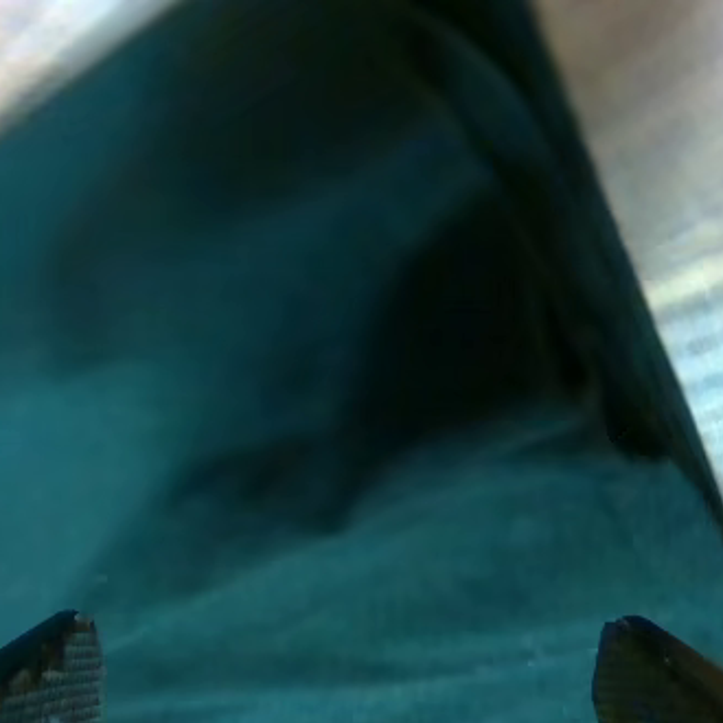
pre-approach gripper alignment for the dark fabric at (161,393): 4.1 centimeters left and 0.5 centimeters up.
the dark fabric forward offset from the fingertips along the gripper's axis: 7.1 centimeters.
